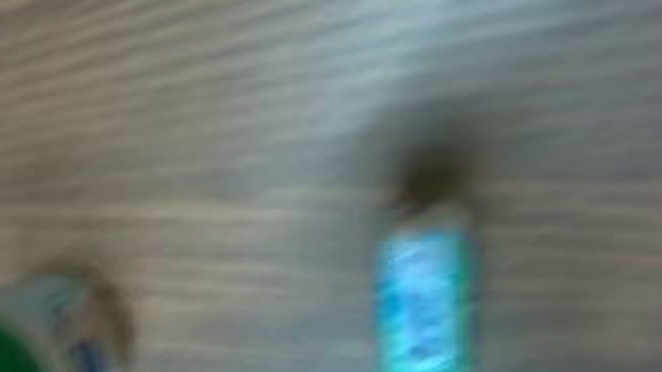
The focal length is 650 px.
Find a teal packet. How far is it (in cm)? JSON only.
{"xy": [423, 288], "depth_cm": 20.8}
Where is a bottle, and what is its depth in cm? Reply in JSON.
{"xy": [35, 342], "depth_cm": 24.3}
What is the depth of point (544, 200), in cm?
24.8
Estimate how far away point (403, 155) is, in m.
0.259
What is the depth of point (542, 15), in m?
0.238
